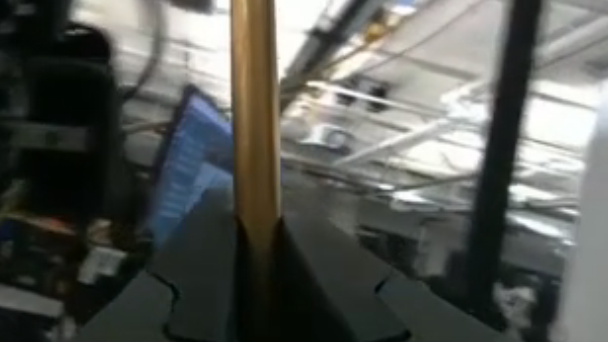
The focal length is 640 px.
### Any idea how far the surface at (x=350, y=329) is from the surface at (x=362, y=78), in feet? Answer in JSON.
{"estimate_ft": 18.8}

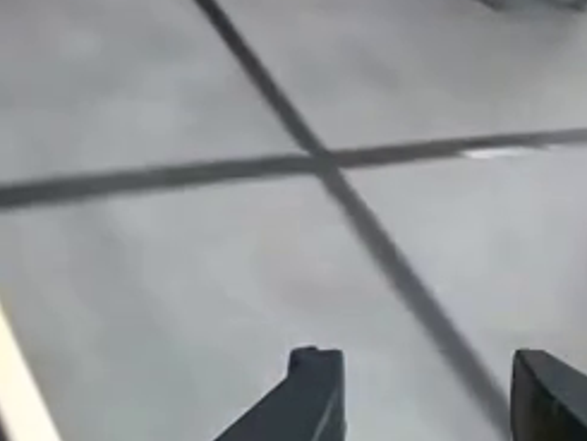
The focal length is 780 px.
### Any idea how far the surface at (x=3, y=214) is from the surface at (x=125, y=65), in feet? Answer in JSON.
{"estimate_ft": 2.1}

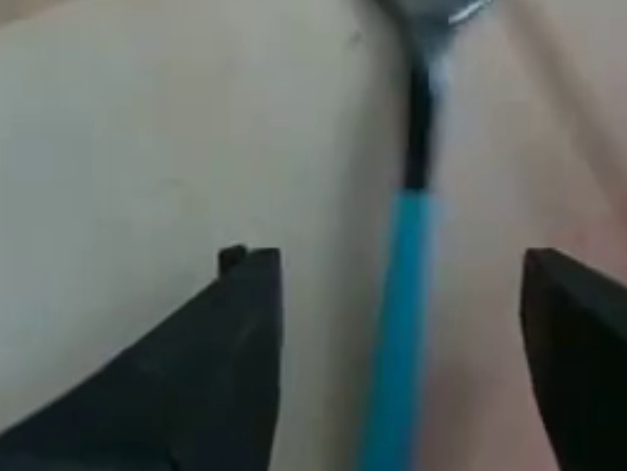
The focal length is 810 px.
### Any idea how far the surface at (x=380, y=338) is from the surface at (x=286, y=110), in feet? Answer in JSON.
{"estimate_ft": 0.1}

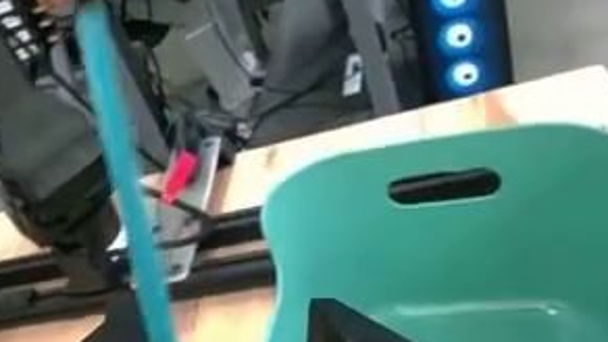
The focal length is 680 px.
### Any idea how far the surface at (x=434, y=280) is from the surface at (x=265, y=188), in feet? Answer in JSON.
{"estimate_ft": 0.7}

